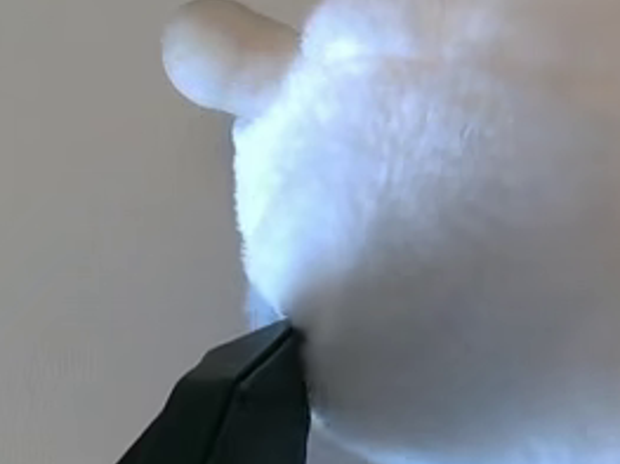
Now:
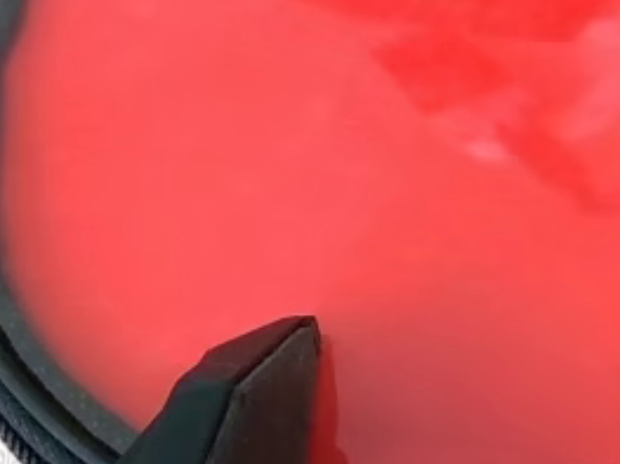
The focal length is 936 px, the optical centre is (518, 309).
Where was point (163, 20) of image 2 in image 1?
out of view
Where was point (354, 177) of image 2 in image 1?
out of view
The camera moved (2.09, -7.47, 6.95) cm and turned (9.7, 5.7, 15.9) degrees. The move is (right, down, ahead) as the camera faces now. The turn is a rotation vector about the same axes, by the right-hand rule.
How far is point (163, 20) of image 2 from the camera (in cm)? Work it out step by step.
Same point in image 1: out of view, so can't triangulate
Depth ≈ 15.5 cm
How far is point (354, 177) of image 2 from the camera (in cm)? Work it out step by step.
Same point in image 1: out of view, so can't triangulate
Depth ≈ 14.1 cm
